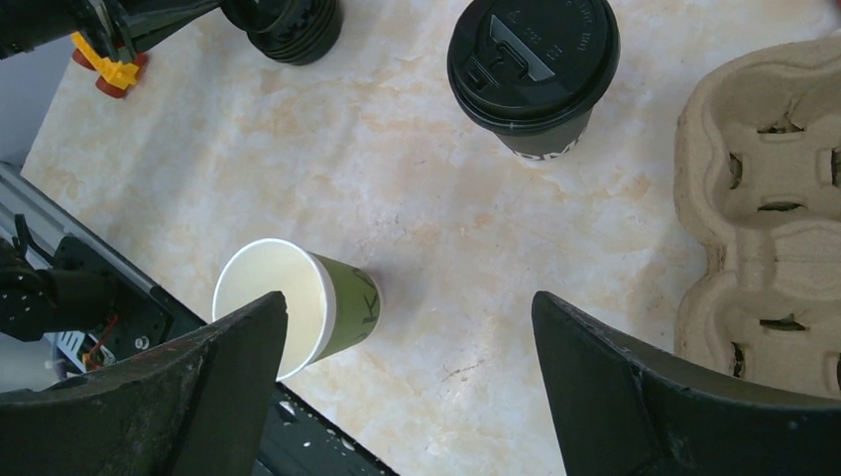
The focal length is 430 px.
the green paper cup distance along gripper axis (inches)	2.5
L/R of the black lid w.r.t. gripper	right
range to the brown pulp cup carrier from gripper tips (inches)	9.2
